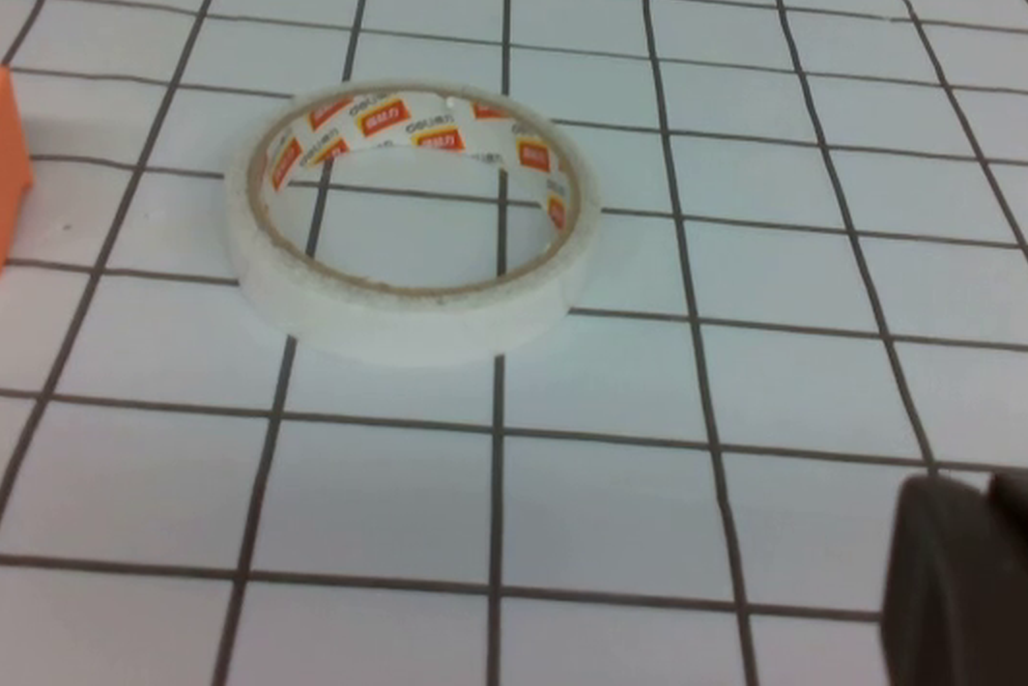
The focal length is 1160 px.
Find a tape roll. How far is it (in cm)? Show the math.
Pixel: (350, 317)
Edge pixels: (229, 232), (600, 214)
Size in pixels = √((600 - 229)² + (232 - 214)²) = 371 px
Real size ≈ 9.3 cm
Depth = focal length × real size / size in pixels = 1160 × 9.3 / 371 = 29.1 cm
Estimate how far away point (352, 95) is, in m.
0.324
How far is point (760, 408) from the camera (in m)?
0.278
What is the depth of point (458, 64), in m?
0.372
